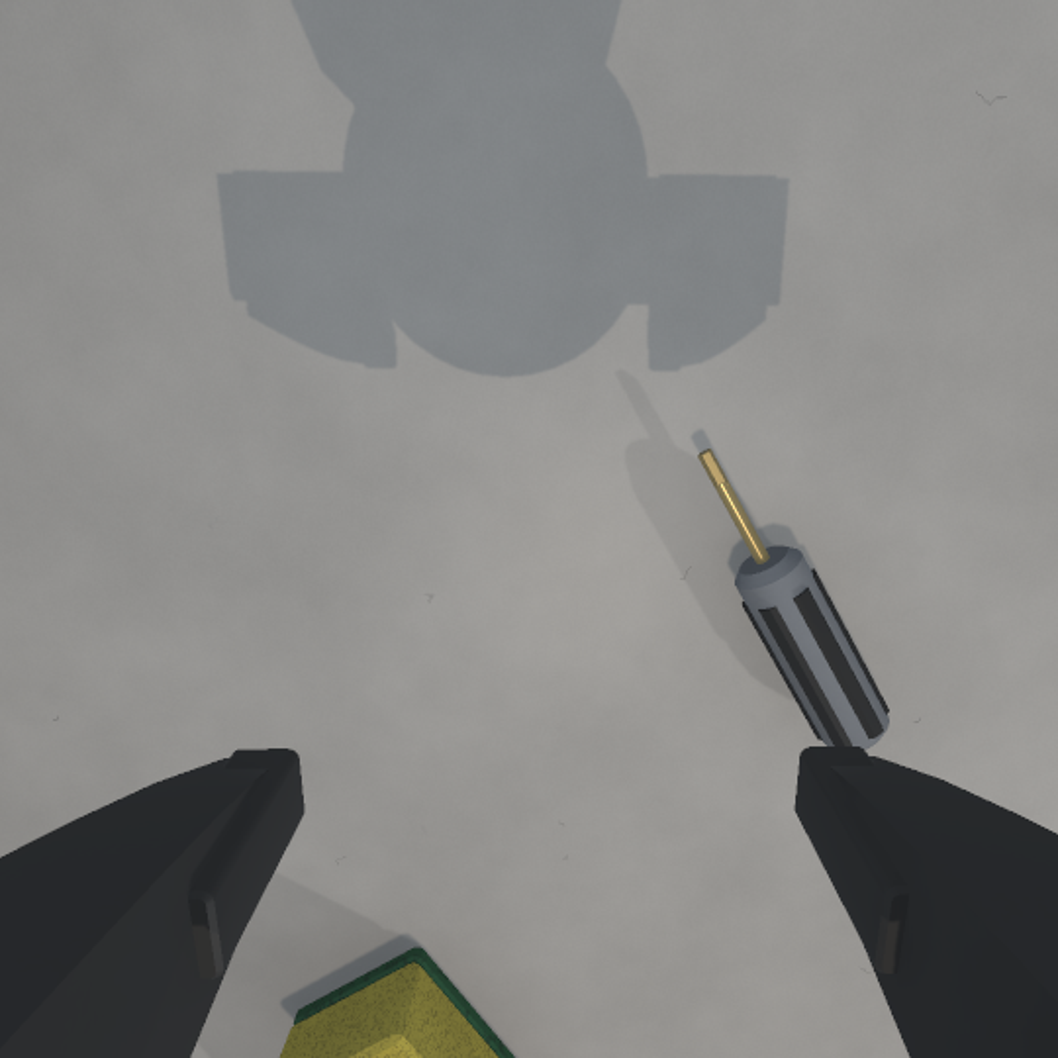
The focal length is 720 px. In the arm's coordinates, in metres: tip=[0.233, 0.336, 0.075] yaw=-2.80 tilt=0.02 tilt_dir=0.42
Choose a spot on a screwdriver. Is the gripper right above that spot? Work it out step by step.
Screwdriver: pixel (804, 633)
Going straight down, the gripper lands at: (557, 516)
Gap right in the image ≈ 0.071 m
Gap up in the image ≈ -0.028 m
Image right, in the arm's axes = (cos(yaw), sin(yaw)) = (cos(-2.80), sin(-2.80)) = (-0.942, -0.335)
Image up, in the arm's axes = (-sin(yaw), cos(yaw)) = (0.335, -0.942)
Move = gap right * image right + gap up * image up = 0.071 * (-0.942, -0.335) + (-0.028) * (0.335, -0.942) = (-0.076, 0.003) m
Target = tip + move = (0.233, 0.336) + (-0.076, 0.003) = (0.157, 0.339) m
Distance to move = sqrt((-0.076)^2 + 0.003^2) = 0.076 m
Lined up (within 0.02 m)? 0.076 >= 0.02, so no
